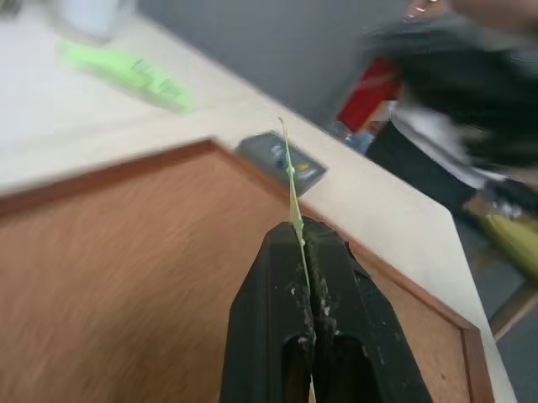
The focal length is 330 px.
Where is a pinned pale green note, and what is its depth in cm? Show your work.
Position in the image: (128, 70)
Endpoints: (67, 42), (191, 101)
Apparent size = √((191 - 67)² + (101 - 42)²) = 137 px
Physical size ≈ 15.4 cm
Depth = focal length × physical size / apparent size = 330 × 15.4 / 137 = 37.1 cm
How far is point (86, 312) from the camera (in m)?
0.140
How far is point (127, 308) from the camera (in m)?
0.150
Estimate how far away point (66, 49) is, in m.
0.364
